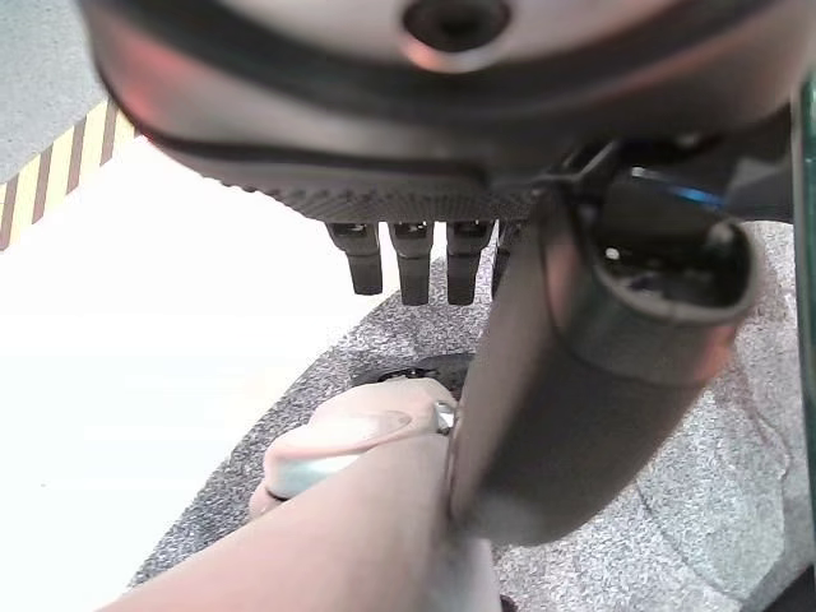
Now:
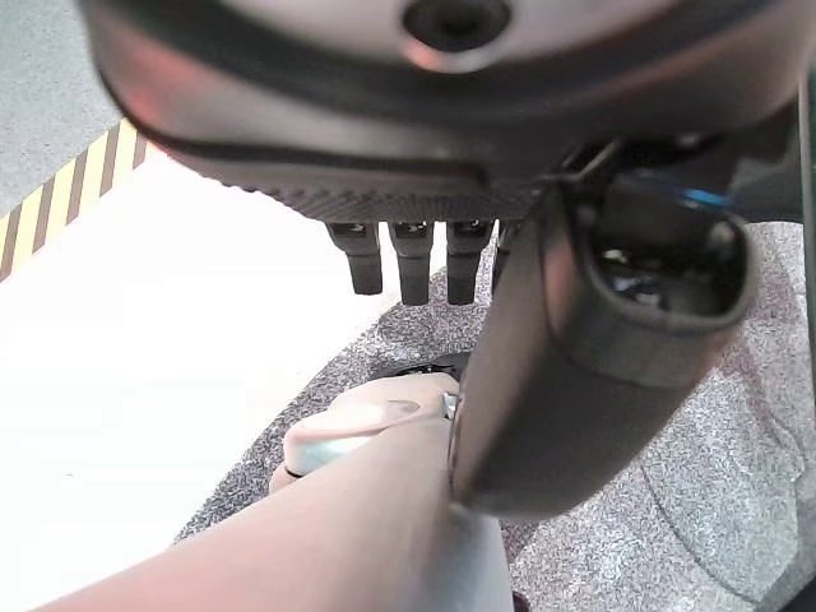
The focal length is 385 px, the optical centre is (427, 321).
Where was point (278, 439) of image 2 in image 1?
[258, 446]
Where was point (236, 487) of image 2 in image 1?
[215, 496]
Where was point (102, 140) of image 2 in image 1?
[69, 135]
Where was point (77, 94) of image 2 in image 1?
[42, 87]
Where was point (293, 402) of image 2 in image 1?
[273, 407]
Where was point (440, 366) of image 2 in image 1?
[426, 370]
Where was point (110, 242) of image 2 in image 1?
[78, 243]
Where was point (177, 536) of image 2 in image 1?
[156, 546]
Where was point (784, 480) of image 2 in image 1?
[771, 478]
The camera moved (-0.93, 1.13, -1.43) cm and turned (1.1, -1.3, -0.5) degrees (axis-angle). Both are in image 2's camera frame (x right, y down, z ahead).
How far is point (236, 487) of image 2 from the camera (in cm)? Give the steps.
In image 1: (215, 496)
Lens distortion: small
Without the rotation = (215, 496) rotated by (-1.1, 1.3, 0.5) degrees = (223, 501)
Disparity in y = 501 − 487 = 14 px
Pixels from centre = 501 − 321 = 180 px
Depth = (focal length × move down − pixels from centre × move ahead) / disparity = (385 × 1.13 − 180 × (-1.43)) / 14 = (435.05 − (-257.4)) / 14 = 692.45 / 14 = 49.5 cm
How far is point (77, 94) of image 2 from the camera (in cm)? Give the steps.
In image 1: (42, 87)
Lens distortion: too large to triangulate
Estimated depth ≈ 56.3 cm
